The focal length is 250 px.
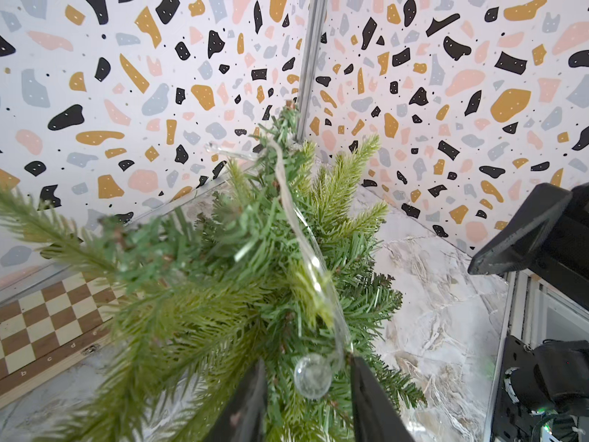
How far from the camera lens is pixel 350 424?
14.6 cm

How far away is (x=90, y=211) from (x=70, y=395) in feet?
0.913

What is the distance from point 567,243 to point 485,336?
429mm

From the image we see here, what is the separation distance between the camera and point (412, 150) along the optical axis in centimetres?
65.2

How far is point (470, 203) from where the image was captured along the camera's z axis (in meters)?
0.622

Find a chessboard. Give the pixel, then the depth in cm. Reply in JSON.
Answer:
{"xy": [30, 337], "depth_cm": 35.9}

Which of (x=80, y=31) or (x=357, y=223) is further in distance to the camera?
(x=80, y=31)

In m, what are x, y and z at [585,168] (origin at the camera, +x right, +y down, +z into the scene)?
(0.581, -0.099, 0.458)

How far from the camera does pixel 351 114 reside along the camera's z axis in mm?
715

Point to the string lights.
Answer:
(298, 234)

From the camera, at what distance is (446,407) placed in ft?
1.288

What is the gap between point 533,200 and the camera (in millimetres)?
164

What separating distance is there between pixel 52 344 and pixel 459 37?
2.780ft

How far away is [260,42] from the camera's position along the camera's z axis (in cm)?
58.0

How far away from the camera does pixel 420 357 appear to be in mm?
439

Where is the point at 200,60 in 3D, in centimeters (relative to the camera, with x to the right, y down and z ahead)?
(-17.8, -28.6, 49.8)

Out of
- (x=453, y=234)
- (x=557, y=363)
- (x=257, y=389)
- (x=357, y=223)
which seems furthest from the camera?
(x=453, y=234)

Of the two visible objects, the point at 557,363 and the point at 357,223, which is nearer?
the point at 357,223

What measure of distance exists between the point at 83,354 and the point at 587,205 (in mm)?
575
